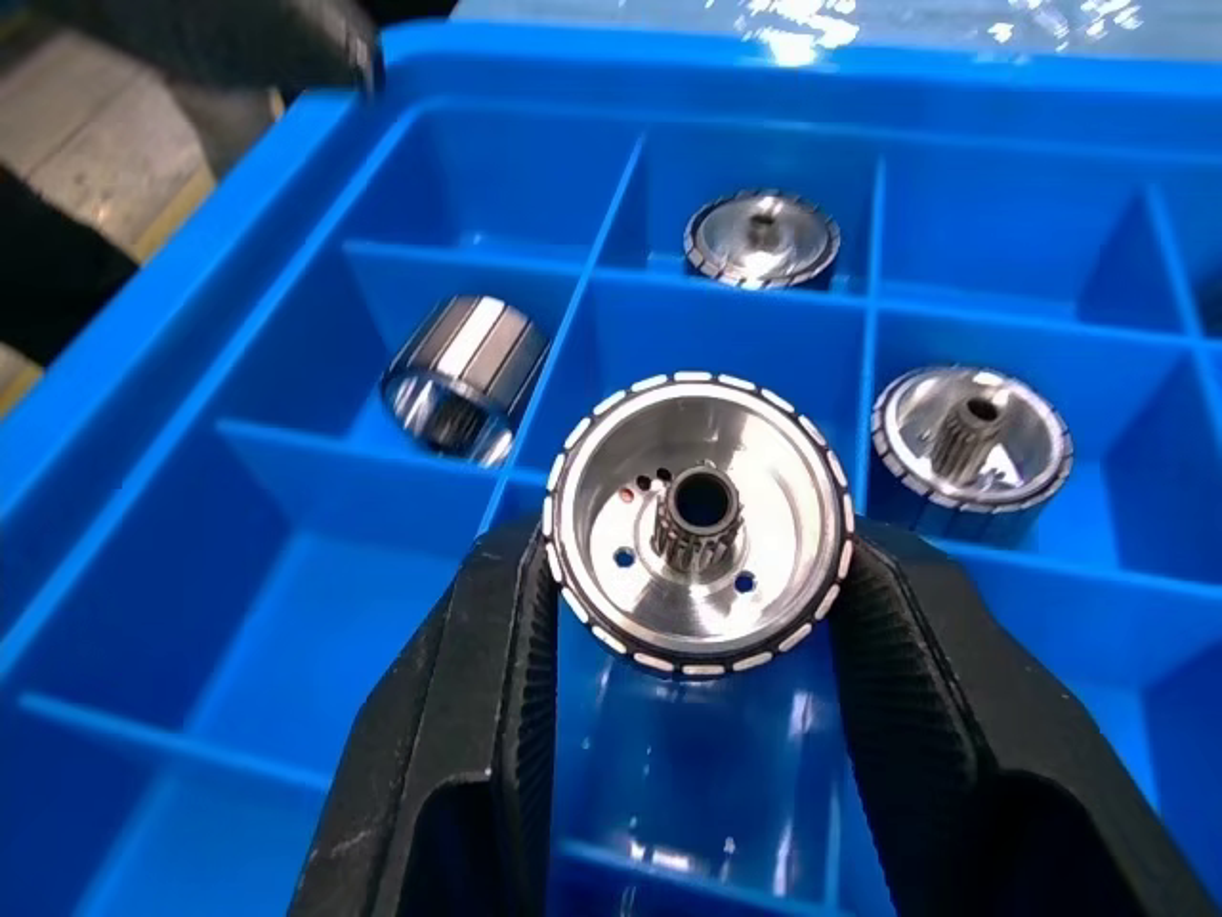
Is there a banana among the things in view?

No, there isn't.

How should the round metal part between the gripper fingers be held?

Grip its outer sides firmly but gently.

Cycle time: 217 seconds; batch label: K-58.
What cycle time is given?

The cycle time is 217 seconds.

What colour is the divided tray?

Blue.

is the roller near [699, 522] over 70 mm wide
Yes or no?

No.

